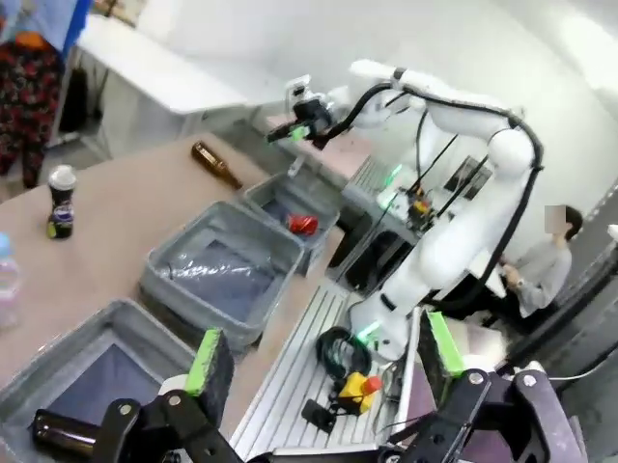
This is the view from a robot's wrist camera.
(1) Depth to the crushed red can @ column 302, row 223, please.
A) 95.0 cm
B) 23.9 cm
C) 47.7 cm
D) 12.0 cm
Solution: A) 95.0 cm
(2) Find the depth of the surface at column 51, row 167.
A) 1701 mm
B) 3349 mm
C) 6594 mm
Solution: A) 1701 mm
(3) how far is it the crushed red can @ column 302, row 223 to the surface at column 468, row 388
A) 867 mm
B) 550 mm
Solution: A) 867 mm
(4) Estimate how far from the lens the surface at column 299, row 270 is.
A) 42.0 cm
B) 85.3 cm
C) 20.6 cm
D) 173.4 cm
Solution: B) 85.3 cm
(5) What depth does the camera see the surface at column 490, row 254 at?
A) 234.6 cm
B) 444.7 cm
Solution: A) 234.6 cm
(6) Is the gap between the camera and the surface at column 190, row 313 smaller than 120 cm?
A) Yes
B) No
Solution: A) Yes
